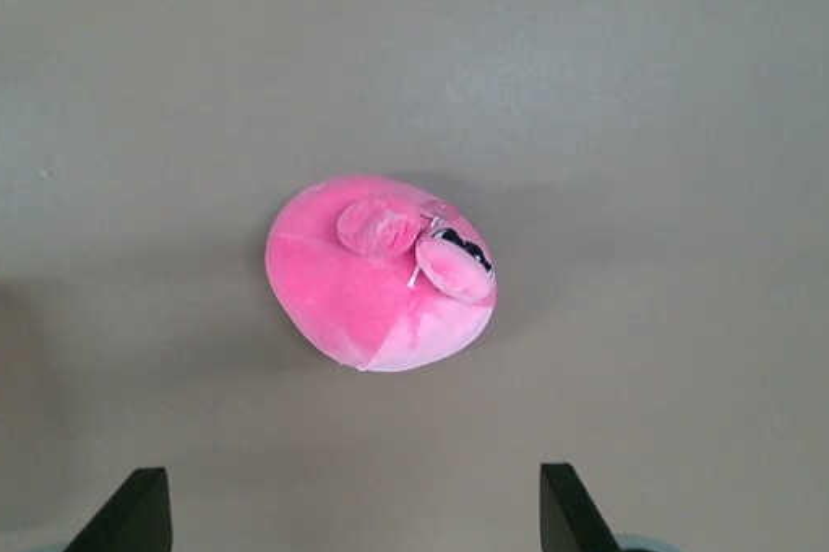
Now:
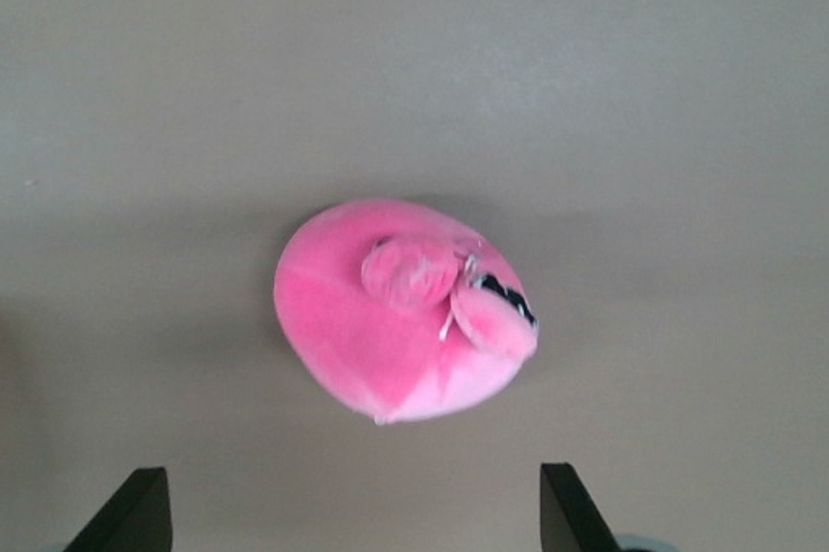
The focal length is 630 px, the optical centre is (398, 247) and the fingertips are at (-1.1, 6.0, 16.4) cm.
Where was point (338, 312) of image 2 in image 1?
[319, 269]
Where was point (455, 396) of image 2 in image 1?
[426, 342]
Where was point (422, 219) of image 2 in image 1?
[394, 188]
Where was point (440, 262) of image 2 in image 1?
[403, 214]
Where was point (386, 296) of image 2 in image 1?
[358, 246]
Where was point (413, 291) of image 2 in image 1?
[379, 238]
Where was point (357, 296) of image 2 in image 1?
[336, 253]
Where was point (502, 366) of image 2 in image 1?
[468, 314]
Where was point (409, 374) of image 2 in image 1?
[383, 320]
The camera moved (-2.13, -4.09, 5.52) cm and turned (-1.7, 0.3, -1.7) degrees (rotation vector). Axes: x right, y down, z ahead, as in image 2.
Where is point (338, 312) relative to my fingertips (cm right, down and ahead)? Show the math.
Match in image 1: (319, 269)
Lens distortion: small
Corrected for the turn = (319, 269) rotated by (1.7, -0.3, 1.7) degrees = (315, 248)
Disparity in y = 248 - 312 = -64 px
Pixels from centre = 248 - 247 = 1 px
Depth = (focal length × move down - pixels from centre × move ahead) / disparity = (630 × (-4.09) - 1 × 5.52) / (-64) = (-2576.7 - 5.52) / (-64) = -2582.22 / (-64) = 40.3 cm
Right of the camera = (x - centre x) × depth / focal length = (338 - 398) × 40.3 / 630 = -3.8 cm
Down from the camera = (y - centre y) × depth / focal length = (312 - 247) × 40.3 / 630 = 4.2 cm
Offset = (right, down, depth) - fingertips = (-3.8, 4.2, 40.3) - (-1.1, 6.0, 16.4) = (-2.7, -1.8, 23.9) cm
Between the fingers? no
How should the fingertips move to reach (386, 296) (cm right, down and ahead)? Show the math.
Match in image 1: (358, 246)
Lens distortion: small
Corrected for the turn = (358, 246) rotated by (1.7, -0.3, 1.7) degrees = (355, 226)
Disparity in y = 226 - 296 = -70 px
Pixels from centre = 226 - 247 = -21 px
Depth = (focal length × move down - pixels from centre × move ahead) / disparity = (630 × (-4.09) - (-21) × 5.52) / (-70) = (-2576.7 - (-115.92)) / (-70) = -2460.78 / (-70) = 35.2 cm
Right of the camera = (x - centre x) × depth / focal length = (386 - 398) × 35.2 / 630 = -0.7 cm
Down from the camera = (y - centre y) × depth / focal length = (296 - 247) × 35.2 / 630 = 2.7 cm
Offset = (right, down, depth) - fingertips = (-0.7, 2.7, 35.2) - (-1.1, 6.0, 16.4) = (0.4, -3.3, 18.8) cm
Between the fingers? no
